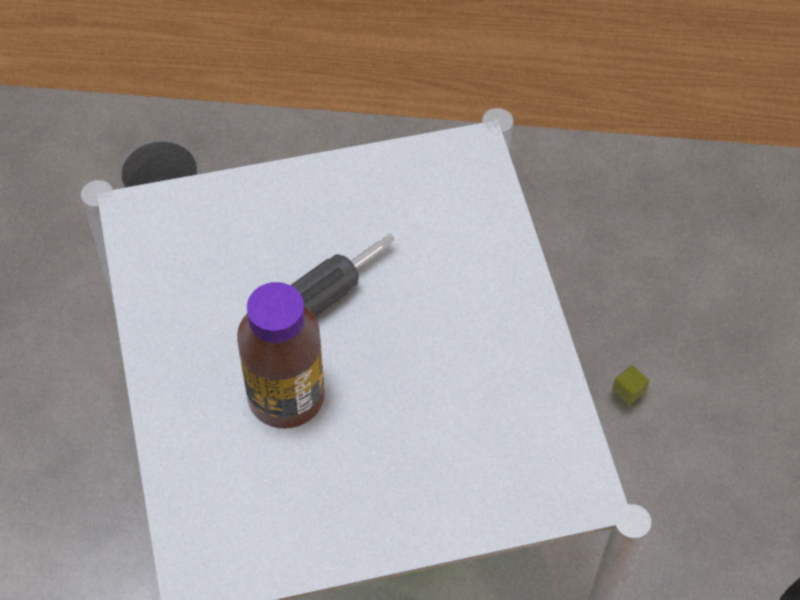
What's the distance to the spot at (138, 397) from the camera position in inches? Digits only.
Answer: 34.2
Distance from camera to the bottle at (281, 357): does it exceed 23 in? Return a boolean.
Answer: True
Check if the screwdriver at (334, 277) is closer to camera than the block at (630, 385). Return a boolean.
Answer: True
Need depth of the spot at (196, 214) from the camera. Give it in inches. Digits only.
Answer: 36.8
